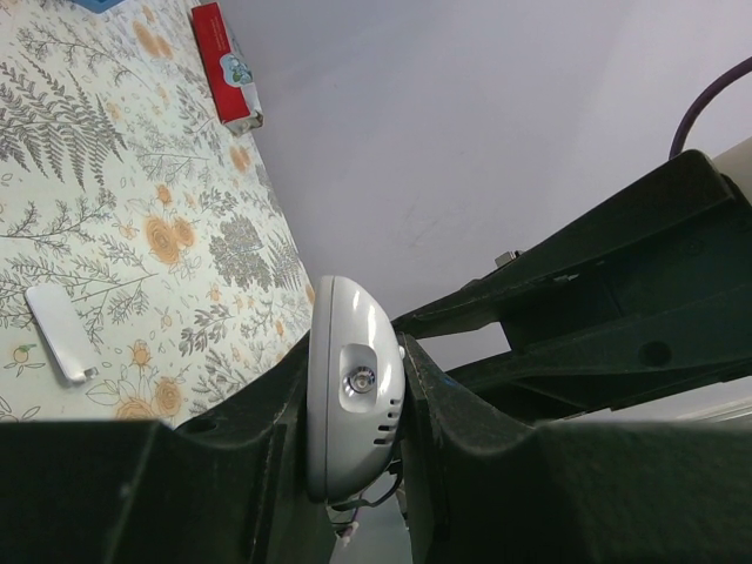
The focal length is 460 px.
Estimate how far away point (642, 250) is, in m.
0.164
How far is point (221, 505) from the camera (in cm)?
5.1
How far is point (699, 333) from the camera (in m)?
0.141
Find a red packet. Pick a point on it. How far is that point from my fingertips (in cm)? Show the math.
Where the fingertips would meet: at (362, 342), depth ≈ 14.9 cm
Red packet: at (228, 73), depth ≈ 64.7 cm
Ahead = object depth − fingertip depth = 64.7 − 14.9 = 49.8 cm
Right of the fingertips ≈ -19.4 cm
Down from the fingertips ≈ -31.9 cm
Total distance = √(ahead² + right² + down²) = √(49.8² + (-19.4)² + (-31.9)²) = 62.2 cm
